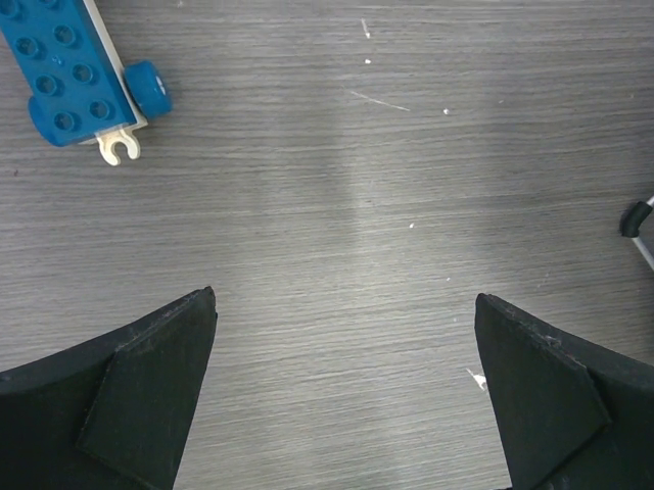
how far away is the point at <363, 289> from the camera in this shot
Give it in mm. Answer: Approx. 287 millimetres.
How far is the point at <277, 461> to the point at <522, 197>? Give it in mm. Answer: Approx. 247 millimetres.
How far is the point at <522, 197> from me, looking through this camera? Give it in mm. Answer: Approx. 285 millimetres.
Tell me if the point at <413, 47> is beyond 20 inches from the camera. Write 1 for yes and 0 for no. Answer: 0
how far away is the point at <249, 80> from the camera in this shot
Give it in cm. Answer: Approx. 25.1 centimetres.
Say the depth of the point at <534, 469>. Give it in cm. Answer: Approx. 9.8 centimetres.
